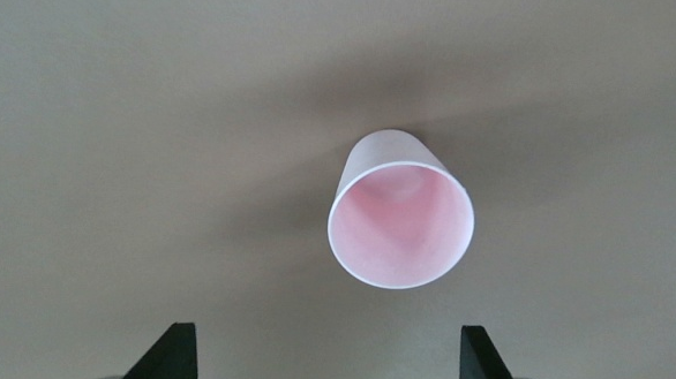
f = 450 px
Guess how far the cup is from the lens. Answer: Estimated at 30.0 centimeters.
Please state the horizontal and vertical adjustment that aligns the gripper's axis with the cup. Answer: Shift it 4.4 centimeters right and 2.6 centimeters up.
